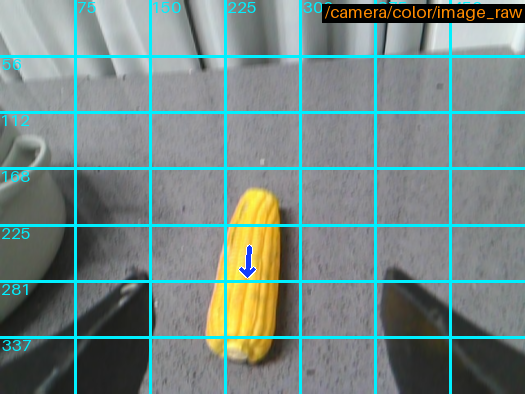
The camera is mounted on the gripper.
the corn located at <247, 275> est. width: 4.9 centimetres.
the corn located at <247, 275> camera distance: 30.1 centimetres.
